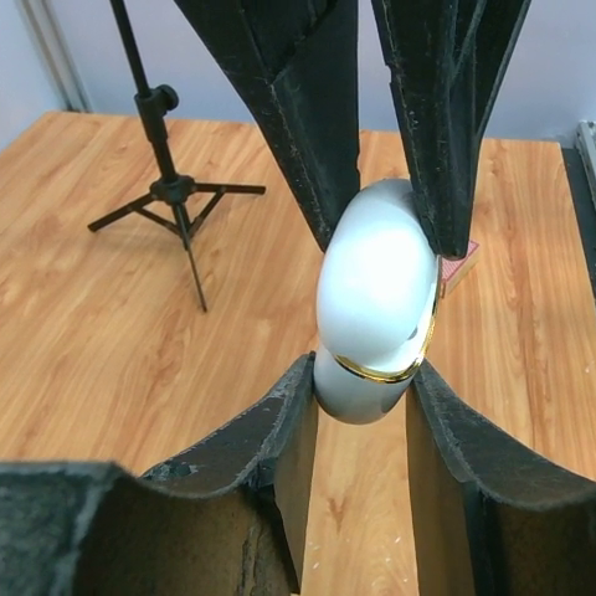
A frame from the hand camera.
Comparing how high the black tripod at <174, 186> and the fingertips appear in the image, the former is higher.
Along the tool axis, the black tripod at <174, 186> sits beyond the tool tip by 32 centimetres.
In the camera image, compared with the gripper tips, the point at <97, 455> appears lower.
